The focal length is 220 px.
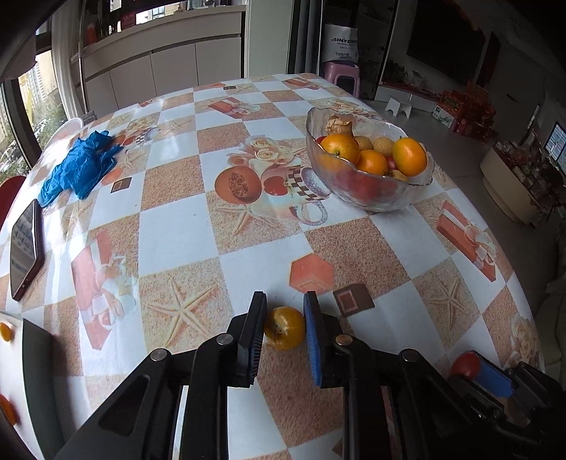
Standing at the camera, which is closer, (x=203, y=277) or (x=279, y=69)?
(x=203, y=277)

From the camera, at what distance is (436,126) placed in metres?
1.911

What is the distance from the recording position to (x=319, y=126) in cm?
18.3

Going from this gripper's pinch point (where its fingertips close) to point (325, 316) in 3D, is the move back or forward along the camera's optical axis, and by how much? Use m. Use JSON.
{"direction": "back", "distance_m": 0.032}

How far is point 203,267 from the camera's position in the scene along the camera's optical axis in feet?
0.462

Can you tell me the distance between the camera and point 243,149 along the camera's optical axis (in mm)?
220

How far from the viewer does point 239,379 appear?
68 millimetres

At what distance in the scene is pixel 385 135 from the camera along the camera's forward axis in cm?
20.0

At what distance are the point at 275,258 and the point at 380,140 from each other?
0.168 m

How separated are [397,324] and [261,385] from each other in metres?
0.096

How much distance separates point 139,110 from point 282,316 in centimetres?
46.0

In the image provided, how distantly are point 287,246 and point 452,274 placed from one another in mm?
150

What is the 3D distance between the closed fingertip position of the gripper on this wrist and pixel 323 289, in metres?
0.026

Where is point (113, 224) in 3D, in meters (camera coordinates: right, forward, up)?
(-0.156, 0.153, 0.016)

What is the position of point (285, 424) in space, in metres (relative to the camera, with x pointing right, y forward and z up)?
(0.000, 0.090, -0.101)

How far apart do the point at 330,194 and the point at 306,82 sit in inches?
14.51

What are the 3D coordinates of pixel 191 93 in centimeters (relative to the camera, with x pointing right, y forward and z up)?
(-19.2, 34.0, 30.4)

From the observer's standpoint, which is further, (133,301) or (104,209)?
(104,209)

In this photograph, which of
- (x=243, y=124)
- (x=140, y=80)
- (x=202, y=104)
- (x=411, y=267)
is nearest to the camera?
(x=411, y=267)

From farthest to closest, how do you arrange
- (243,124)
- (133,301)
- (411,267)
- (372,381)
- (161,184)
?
(243,124), (161,184), (411,267), (133,301), (372,381)

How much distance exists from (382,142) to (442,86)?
11.112ft

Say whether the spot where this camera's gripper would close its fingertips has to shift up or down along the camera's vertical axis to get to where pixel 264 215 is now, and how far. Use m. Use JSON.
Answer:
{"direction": "up", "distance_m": 0.055}

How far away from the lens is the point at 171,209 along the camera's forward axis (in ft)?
0.547

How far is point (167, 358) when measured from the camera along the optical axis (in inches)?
2.57

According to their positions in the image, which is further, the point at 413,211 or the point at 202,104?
the point at 202,104

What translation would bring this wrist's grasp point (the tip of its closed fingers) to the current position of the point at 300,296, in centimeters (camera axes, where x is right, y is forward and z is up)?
(1.0, 0.5, 0.0)

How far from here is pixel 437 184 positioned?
213 mm
